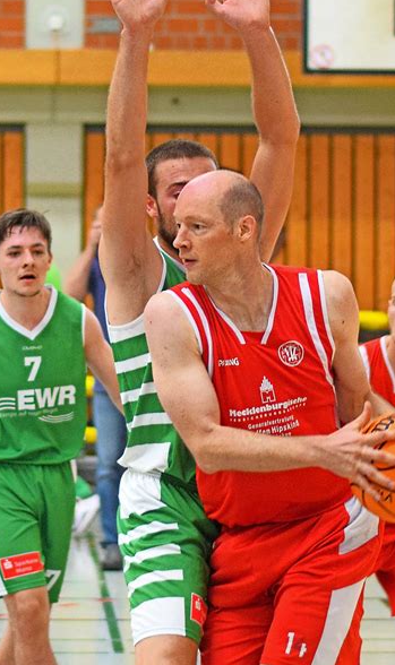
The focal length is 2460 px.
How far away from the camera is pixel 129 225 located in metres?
6.14

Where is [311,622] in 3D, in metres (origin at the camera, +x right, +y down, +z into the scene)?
(0.27, 0.69, 5.80)

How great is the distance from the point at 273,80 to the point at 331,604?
1704 mm

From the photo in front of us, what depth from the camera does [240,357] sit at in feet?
18.8

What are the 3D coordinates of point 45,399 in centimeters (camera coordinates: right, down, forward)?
(-52, 23, 848)

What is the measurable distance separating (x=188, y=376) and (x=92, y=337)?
3.15 meters

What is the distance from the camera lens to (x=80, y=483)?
60.5 feet

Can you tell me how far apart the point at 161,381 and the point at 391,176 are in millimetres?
18373

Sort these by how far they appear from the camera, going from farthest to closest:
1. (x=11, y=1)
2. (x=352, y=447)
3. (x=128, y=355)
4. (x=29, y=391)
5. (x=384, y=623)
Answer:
(x=11, y=1), (x=384, y=623), (x=29, y=391), (x=128, y=355), (x=352, y=447)

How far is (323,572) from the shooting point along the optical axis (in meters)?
5.89

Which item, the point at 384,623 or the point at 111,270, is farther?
the point at 384,623

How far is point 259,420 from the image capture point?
570 centimetres

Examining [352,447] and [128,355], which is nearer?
[352,447]

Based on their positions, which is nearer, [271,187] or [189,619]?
[189,619]

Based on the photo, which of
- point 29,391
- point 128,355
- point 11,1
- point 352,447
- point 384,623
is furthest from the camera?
point 11,1

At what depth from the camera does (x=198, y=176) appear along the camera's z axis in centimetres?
592

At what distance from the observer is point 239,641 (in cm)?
590

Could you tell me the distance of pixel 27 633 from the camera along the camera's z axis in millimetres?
7760

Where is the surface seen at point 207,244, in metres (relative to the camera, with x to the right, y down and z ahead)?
(0.02, -0.20, 5.71)

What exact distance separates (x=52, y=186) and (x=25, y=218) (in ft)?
48.6

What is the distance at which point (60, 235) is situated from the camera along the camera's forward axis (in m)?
23.4

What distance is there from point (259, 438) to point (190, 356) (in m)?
0.32

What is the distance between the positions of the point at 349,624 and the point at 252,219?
3.38 ft
